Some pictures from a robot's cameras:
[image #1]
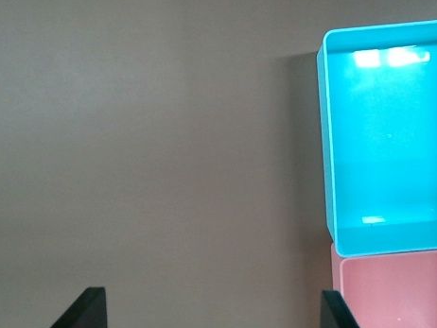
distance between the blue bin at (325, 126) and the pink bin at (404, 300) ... 34 cm.
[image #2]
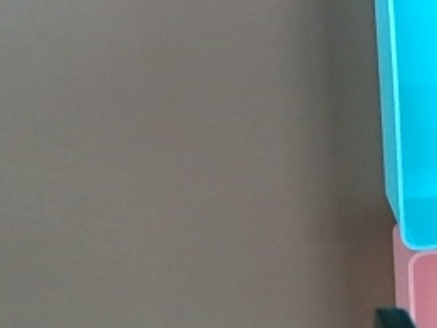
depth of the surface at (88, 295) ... 66 cm.
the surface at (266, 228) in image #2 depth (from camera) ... 64 cm.
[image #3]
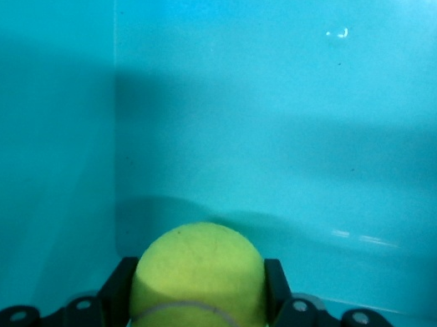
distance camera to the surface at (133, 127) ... 18 cm.
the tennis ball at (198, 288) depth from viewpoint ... 12 cm.
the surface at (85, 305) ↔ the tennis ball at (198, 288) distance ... 4 cm.
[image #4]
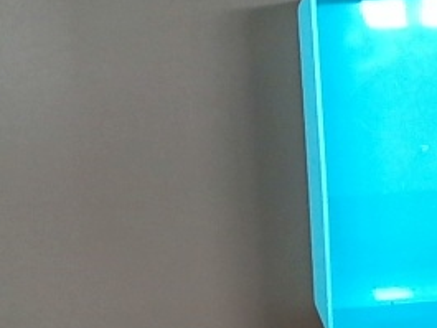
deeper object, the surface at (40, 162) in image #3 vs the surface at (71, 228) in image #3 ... The surface at (71, 228) in image #3.
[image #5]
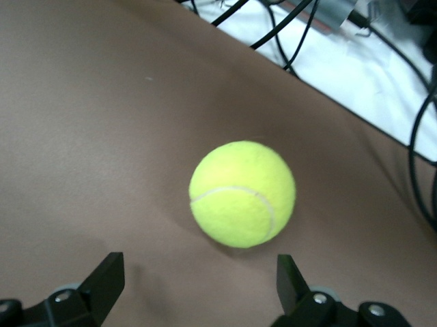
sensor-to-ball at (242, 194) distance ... 14 cm.
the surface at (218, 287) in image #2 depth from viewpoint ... 66 cm.
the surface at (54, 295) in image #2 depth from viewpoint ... 66 cm.
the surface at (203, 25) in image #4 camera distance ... 60 cm.
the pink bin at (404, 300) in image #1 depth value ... 61 cm.
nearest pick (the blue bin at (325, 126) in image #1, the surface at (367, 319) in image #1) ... The blue bin at (325, 126) in image #1.
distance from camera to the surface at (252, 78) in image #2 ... 61 cm.
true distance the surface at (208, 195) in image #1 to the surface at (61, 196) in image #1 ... 25 cm.
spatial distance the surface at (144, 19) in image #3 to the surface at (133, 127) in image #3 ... 6 cm.
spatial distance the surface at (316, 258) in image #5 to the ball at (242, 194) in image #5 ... 9 cm.
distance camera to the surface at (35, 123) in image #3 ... 13 cm.
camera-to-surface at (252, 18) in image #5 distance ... 27 cm.
